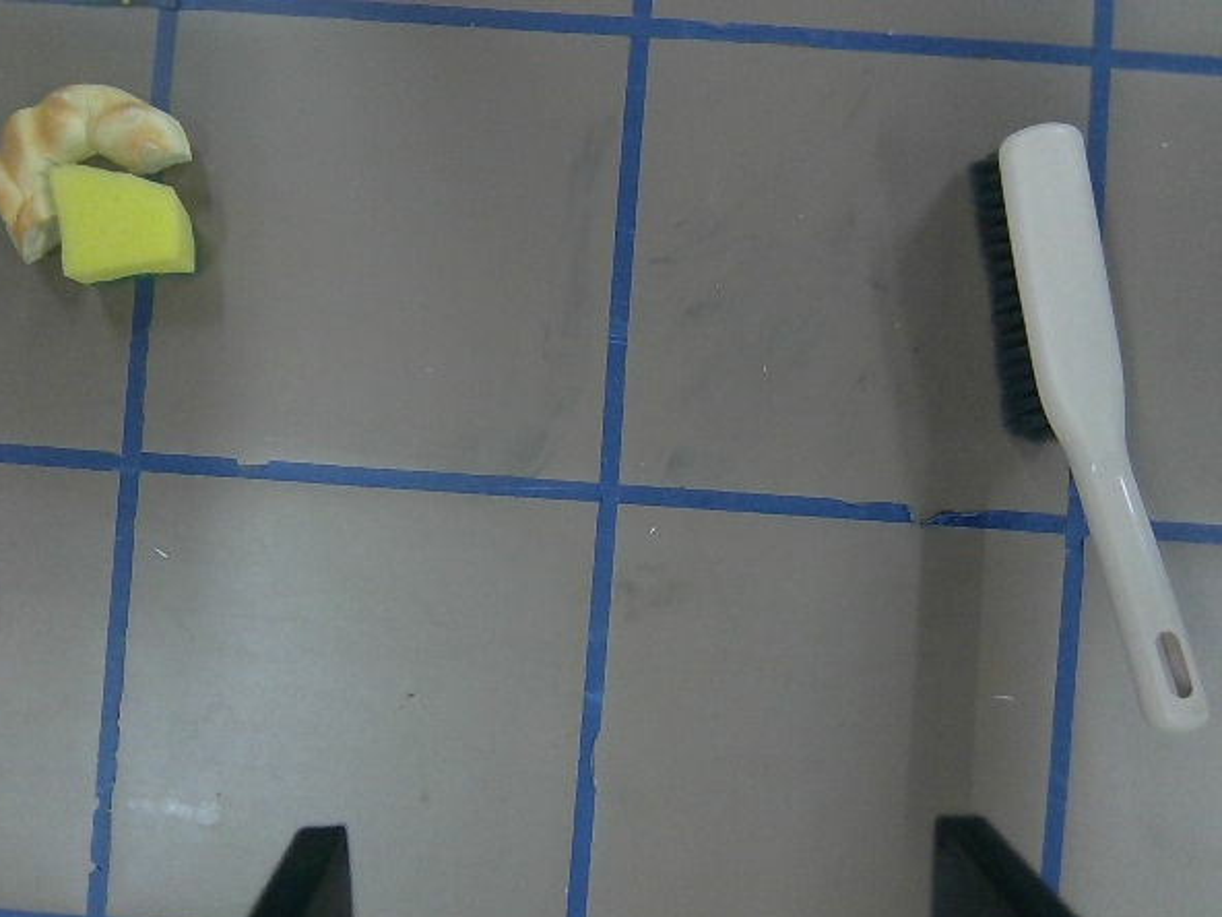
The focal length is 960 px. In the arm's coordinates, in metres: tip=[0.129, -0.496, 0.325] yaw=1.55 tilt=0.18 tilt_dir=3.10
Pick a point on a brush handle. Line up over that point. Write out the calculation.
Brush handle: at (1161, 651)
Where the gripper would land: (595, 659)
Offset right in the image ≈ 0.248 m
Offset up in the image ≈ 0.003 m
Image right, in the arm's axes = (cos(yaw), sin(yaw)) = (cos(1.55), sin(1.55)) = (0.021, 1.000)
Image up, in the arm's axes = (-sin(yaw), cos(yaw)) = (-1.000, 0.021)
Move = offset right · image right + offset up · image up = 0.248 · (0.021, 1.000) + 0.003 · (-1.000, 0.021) = (0.002, 0.248) m
Target = tip + move = (0.129, -0.496) + (0.002, 0.248) = (0.131, -0.248) m
Length of the move = √(0.002² + 0.248²) = 0.248 m
Already lined up (within 0.02 m)? 0.248 ≥ 0.02, so no
